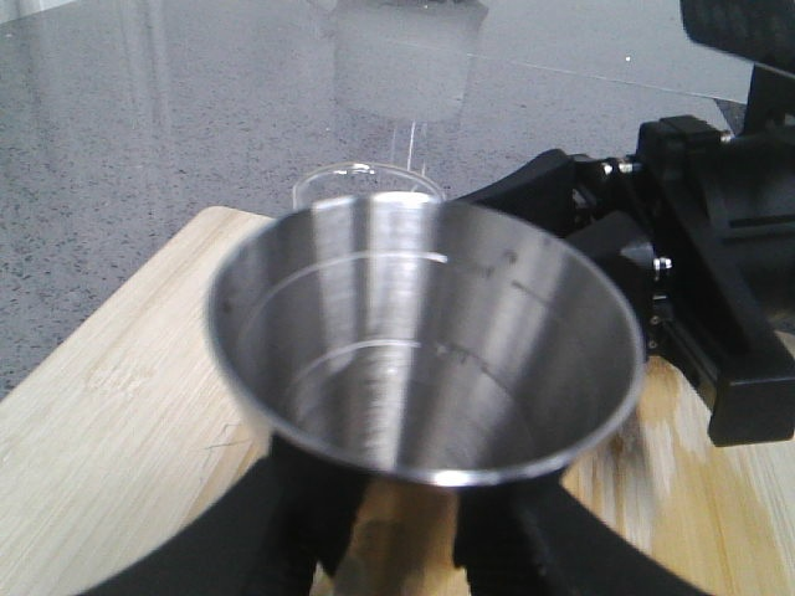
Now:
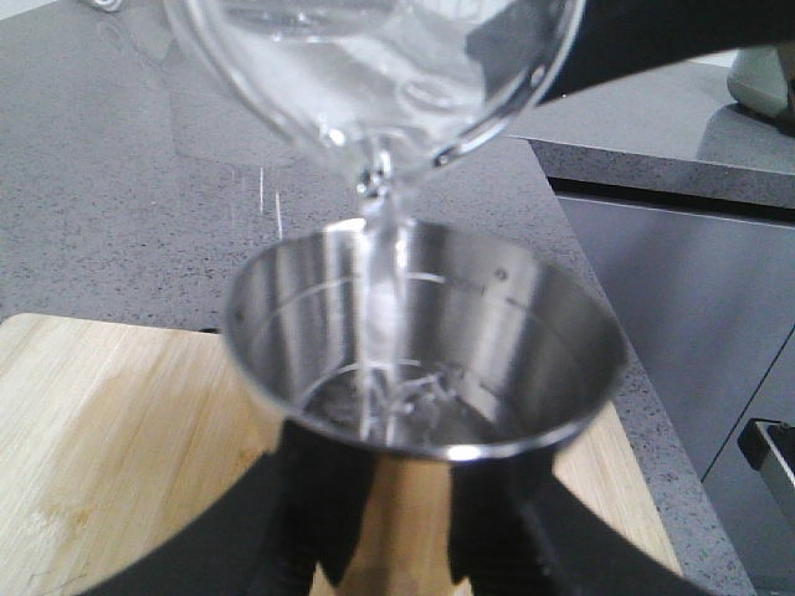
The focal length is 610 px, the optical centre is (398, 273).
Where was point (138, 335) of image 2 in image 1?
hidden
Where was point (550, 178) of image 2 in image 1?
hidden
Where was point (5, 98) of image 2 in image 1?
[198, 30]
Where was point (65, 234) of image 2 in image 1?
[249, 148]
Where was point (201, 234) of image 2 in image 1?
[371, 160]
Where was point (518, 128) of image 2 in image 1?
[703, 86]
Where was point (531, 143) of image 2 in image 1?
[717, 103]
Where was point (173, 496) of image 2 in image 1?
hidden
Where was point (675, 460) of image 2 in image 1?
out of view
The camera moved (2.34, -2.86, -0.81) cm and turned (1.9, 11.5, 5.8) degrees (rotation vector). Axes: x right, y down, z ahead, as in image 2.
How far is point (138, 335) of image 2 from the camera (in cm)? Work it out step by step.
Match in image 1: hidden, so can't triangulate
Depth ≈ 27.6 cm
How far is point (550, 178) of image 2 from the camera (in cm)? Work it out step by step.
Match in image 1: hidden, so can't triangulate
Depth ≈ 71.6 cm
